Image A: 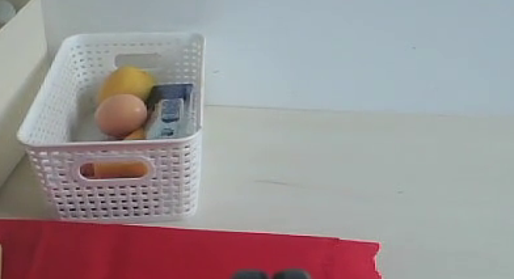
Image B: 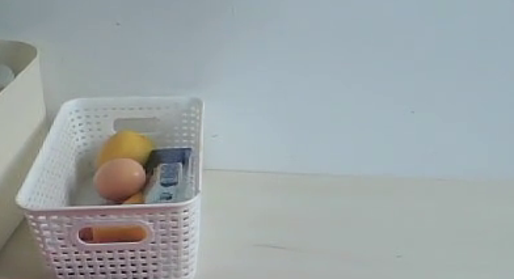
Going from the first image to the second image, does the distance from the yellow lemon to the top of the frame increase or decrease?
increase

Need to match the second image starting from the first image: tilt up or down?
up

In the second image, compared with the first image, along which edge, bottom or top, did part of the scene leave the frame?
bottom

